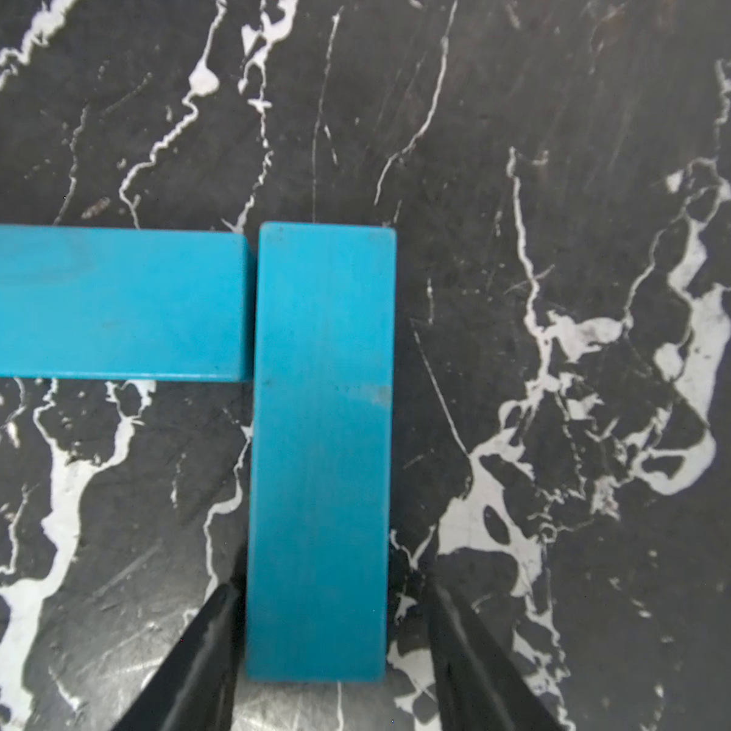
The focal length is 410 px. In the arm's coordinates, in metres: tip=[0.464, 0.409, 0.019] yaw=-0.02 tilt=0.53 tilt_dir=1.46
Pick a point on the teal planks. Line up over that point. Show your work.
Teal planks: pixel (100, 303)
Where the gripper would land: (341, 603)
Error right in the picture ≈ -0.050 m
Error up in the picture ≈ 0.062 m
Picture right, in the arm's axes = (cos(yaw), sin(yaw)) = (cos(-0.02), sin(-0.02)) = (1.000, -0.020)
Picture up, in the arm's axes = (-sin(yaw), cos(yaw)) = (0.020, 1.000)
Move = error right × picture right + error up × picture up = -0.050 × (1.000, -0.020) + 0.062 × (0.020, 1.000) = (-0.049, 0.063) m
Target = tip + move = (0.464, 0.409) + (-0.049, 0.063) = (0.415, 0.472) m
Length of the move = √((-0.049)² + 0.063²) = 0.080 m
Lined up before moving (within 0.02 m)? 0.080 ≥ 0.02, so no
